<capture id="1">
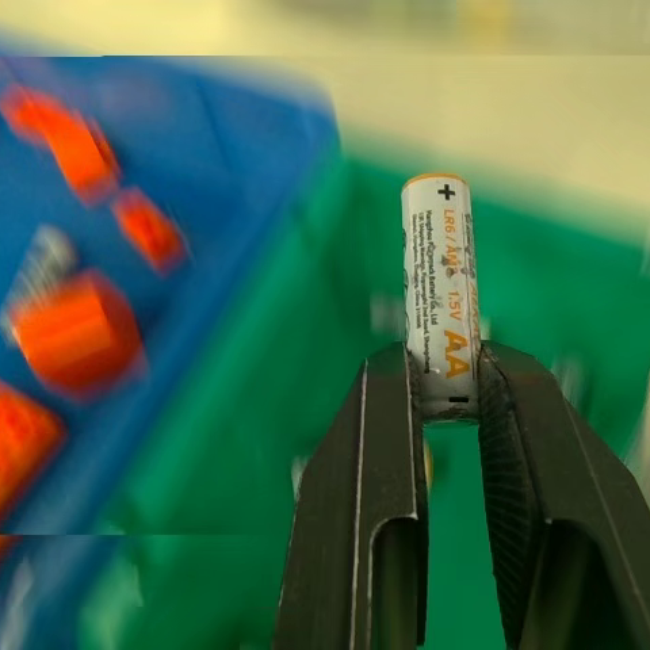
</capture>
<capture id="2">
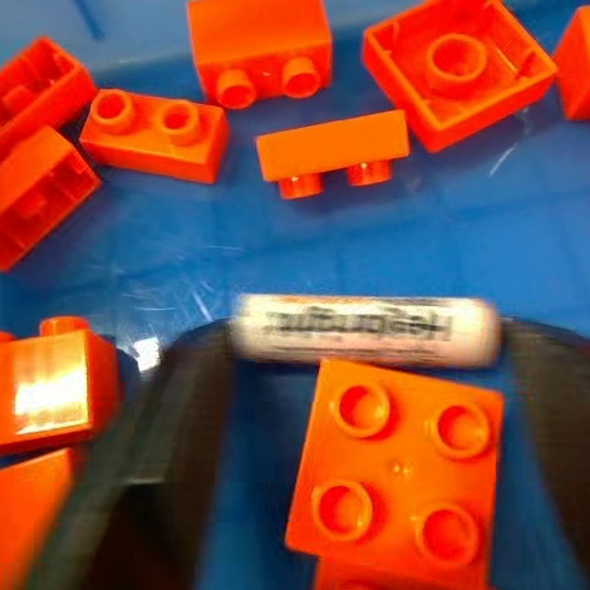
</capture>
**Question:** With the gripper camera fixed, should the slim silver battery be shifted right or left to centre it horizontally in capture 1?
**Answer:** left

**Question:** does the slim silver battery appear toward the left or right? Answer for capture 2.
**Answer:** right

